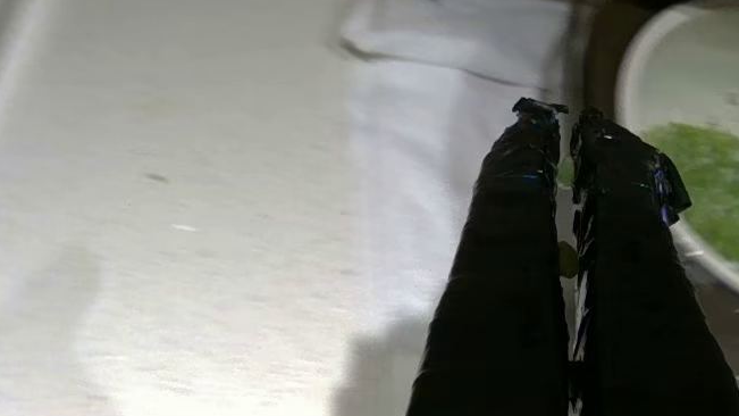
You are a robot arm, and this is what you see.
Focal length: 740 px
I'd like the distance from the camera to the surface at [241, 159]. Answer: 57.7 cm
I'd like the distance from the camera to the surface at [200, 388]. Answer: 49.9 cm
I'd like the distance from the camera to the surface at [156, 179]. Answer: 56.1 cm
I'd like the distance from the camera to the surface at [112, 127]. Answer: 57.6 cm
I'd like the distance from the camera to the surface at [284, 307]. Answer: 52.8 cm
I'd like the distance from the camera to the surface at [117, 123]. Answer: 57.8 cm
